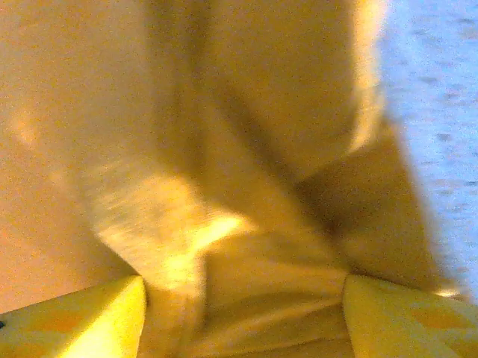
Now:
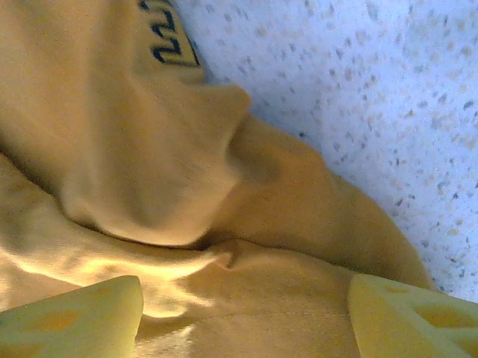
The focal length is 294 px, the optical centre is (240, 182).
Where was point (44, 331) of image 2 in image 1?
on the gripper
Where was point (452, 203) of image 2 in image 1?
out of view
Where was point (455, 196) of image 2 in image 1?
out of view
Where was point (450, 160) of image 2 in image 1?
out of view
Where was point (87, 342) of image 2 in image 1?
on the gripper
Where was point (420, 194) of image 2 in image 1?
out of view
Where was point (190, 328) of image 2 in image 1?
out of view
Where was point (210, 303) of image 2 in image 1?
out of view
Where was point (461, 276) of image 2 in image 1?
out of view
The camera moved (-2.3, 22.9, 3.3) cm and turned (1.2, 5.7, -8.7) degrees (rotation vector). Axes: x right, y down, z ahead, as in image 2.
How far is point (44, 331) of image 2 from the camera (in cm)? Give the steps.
Same point in image 1: it moves with the camera, so can't triangulate
Estimated depth ≈ 6.2 cm
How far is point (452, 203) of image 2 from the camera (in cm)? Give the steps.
Same point in image 1: out of view, so can't triangulate
Estimated depth ≈ 11.4 cm
